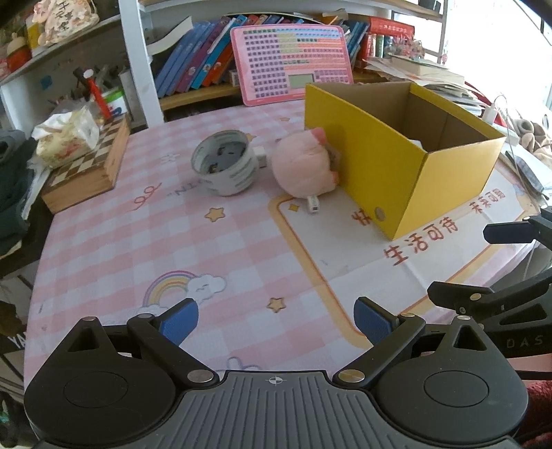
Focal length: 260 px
In OpenGL-style texture coordinates with v = 0 at the bottom of the image, which has the smaller v, the pink plush toy at (303,166) or the pink keyboard toy at (291,62)? -> the pink plush toy
Would it be correct to say the pink keyboard toy at (291,62) sits farther from the lens than the small white USB plug at (313,204)? -> yes
Suppose a robot drags the wooden chess box at (89,166) a little to the left. Relative to the image, is that away from the centre or toward the centre? -> away from the centre
In image coordinates where y increases downward, which object has the smaller y value: the pink keyboard toy at (291,62) or the pink plush toy at (303,166)? -> the pink keyboard toy
